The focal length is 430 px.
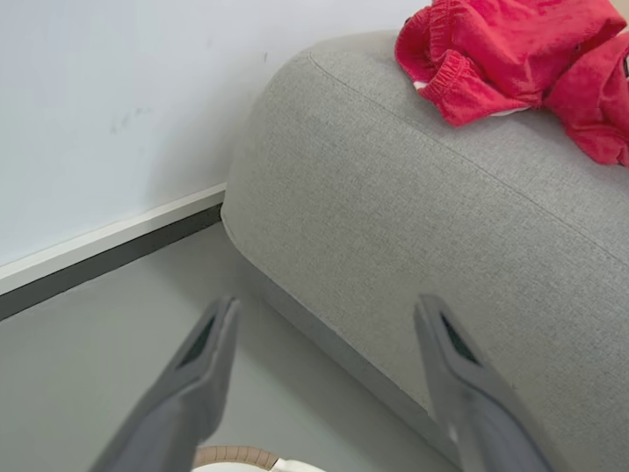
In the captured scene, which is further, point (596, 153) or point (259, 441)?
point (259, 441)

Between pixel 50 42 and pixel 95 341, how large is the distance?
0.299 m

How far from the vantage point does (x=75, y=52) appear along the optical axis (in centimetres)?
36.8

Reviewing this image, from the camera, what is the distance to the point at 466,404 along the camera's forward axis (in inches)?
2.83

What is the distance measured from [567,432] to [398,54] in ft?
1.169

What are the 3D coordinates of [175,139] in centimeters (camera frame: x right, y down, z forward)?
(-16.7, -11.5, 52.2)

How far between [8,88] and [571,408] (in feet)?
1.680

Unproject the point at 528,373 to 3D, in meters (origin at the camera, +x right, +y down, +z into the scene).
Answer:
(0.173, 0.112, 0.335)

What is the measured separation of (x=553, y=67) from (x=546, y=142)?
59mm

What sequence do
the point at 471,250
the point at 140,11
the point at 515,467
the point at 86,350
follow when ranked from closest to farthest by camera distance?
the point at 515,467 < the point at 471,250 < the point at 140,11 < the point at 86,350

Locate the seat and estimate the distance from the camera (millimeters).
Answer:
[500, 228], 333 millimeters

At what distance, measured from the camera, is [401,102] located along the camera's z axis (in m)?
0.378

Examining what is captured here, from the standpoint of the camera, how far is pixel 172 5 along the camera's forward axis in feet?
1.369

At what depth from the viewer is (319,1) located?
1.905ft

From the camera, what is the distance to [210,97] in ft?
1.734

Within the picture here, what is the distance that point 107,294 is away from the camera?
520 millimetres

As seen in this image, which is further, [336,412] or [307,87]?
[336,412]

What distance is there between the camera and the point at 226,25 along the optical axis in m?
0.485
